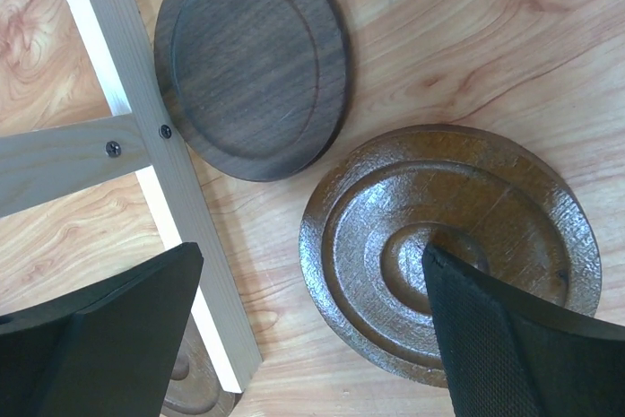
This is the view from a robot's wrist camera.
1. Would pulling the pale wooden slat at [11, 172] to the right bring it closer to the centre of the photo?
1) no
2) yes
2) yes
2. If the pale wooden slat slid sideways at a constant speed, which way, right or left, would get it out of the photo later?
1) left
2) right
2) right
